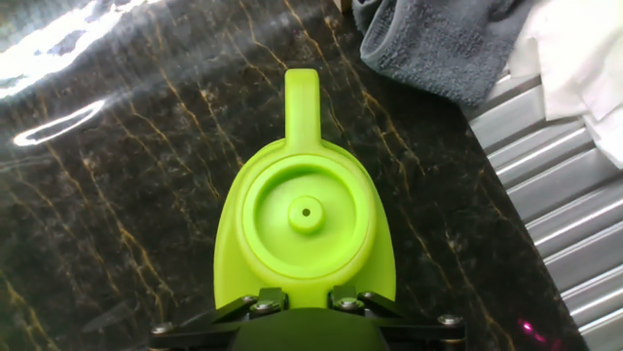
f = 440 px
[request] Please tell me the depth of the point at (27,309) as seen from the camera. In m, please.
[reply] Roughly 0.485 m.
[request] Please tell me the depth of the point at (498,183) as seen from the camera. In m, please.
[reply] Roughly 0.437 m.
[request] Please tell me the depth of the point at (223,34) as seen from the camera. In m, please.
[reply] Roughly 0.448 m.
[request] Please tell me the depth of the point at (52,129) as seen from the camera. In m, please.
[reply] Roughly 0.469 m.
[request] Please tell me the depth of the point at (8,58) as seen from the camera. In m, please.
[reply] Roughly 0.469 m.
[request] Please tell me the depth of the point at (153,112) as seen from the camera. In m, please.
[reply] Roughly 0.459 m.
